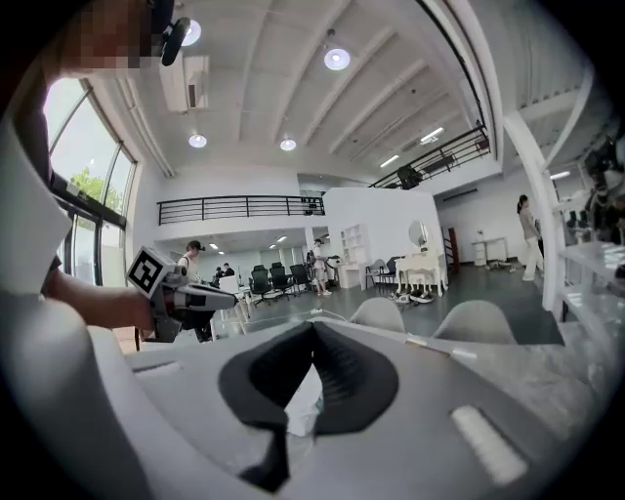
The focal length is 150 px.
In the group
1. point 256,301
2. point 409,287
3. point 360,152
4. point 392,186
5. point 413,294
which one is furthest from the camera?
point 360,152

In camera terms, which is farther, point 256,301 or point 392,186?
point 392,186

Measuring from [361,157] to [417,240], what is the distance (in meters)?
5.80

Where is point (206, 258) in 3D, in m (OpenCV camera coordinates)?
(-4.955, 0.429, 6.034)

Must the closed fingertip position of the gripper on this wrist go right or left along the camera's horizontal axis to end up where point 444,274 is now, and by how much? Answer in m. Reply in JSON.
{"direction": "right", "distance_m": 2.841}

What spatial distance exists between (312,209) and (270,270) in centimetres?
312.6

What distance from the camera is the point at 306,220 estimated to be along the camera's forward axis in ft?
19.15

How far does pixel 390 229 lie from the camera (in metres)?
3.64

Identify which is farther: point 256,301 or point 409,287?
point 256,301

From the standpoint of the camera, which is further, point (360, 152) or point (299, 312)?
point (360, 152)

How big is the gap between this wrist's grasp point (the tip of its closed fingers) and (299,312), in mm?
3422

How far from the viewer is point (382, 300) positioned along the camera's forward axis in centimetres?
84.9

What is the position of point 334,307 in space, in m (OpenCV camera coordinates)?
(0.501, 1.320, 3.201)

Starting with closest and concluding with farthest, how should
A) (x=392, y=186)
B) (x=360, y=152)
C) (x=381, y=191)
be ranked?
1. (x=381, y=191)
2. (x=392, y=186)
3. (x=360, y=152)

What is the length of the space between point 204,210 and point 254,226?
189.1 centimetres

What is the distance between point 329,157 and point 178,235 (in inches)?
284.17

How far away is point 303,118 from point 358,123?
2187mm

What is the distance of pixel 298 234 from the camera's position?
6430mm

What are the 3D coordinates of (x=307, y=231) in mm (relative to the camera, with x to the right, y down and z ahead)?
(-214, -693, 5884)

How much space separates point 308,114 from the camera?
4434 millimetres

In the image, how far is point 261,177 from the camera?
5.49 metres

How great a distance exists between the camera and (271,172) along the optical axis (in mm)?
5668

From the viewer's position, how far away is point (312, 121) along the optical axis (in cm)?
475.8

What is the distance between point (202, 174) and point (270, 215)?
10.612ft

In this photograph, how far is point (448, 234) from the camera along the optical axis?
3.72 meters

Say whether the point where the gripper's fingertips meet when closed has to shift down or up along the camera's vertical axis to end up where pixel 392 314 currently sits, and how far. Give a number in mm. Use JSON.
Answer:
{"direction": "down", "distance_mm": 324}

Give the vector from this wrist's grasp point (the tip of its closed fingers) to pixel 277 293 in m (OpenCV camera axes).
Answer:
(-1.192, 1.486, 4.815)
